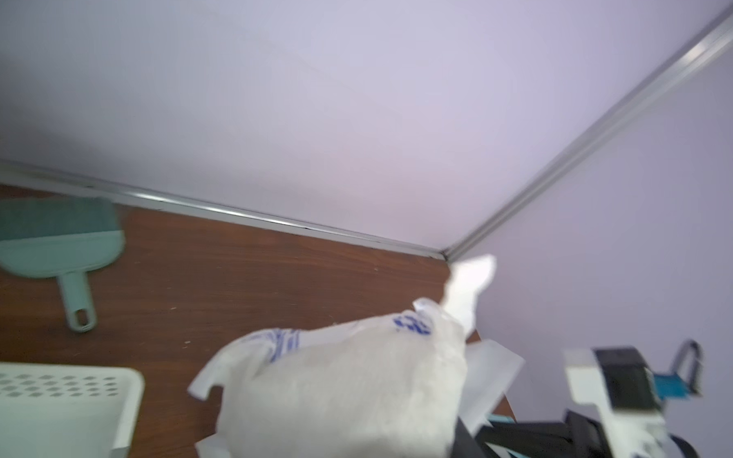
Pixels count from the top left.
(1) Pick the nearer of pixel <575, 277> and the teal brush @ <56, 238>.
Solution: The teal brush @ <56, 238>
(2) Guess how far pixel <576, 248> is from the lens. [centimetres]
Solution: 61.9 cm
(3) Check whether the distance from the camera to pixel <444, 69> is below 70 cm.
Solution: Yep
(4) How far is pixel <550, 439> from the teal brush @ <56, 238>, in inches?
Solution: 23.7 in
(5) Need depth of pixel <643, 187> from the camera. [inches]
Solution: 21.6 in
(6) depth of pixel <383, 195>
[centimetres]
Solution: 63.3 cm
